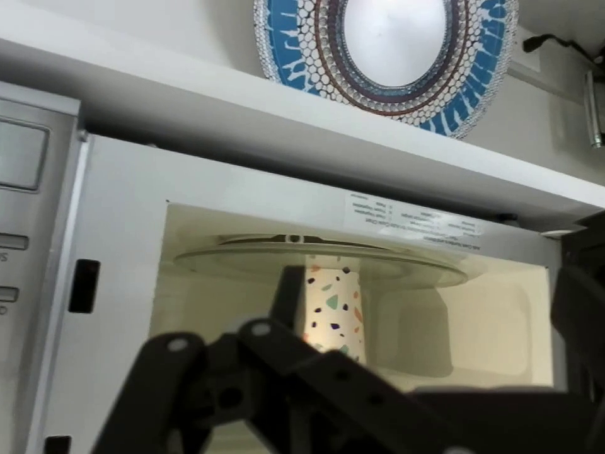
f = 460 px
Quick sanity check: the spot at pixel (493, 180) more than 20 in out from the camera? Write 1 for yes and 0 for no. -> 0
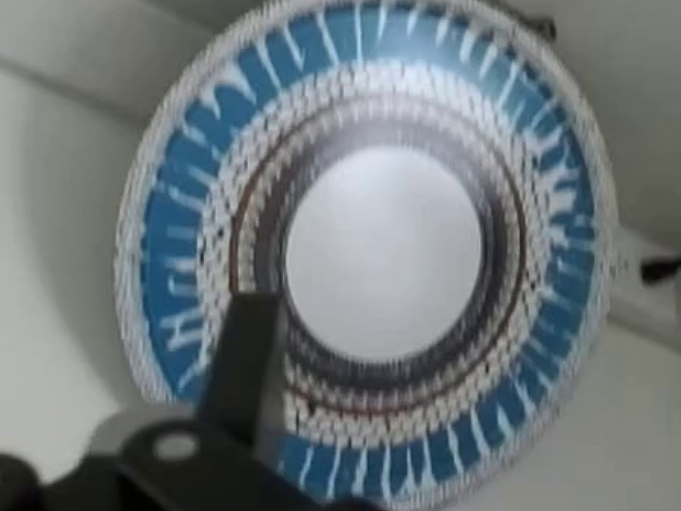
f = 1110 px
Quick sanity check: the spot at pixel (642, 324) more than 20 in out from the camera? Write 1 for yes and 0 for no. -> 1
